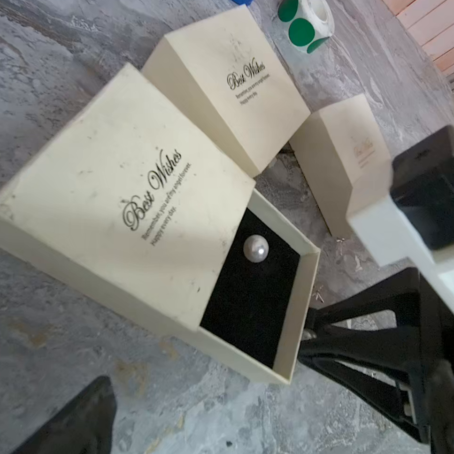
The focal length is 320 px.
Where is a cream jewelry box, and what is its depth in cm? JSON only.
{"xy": [130, 210], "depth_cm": 11.8}
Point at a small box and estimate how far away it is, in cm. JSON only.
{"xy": [214, 67], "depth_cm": 16.9}
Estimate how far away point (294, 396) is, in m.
0.19
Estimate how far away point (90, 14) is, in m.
0.17
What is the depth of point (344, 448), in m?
0.21
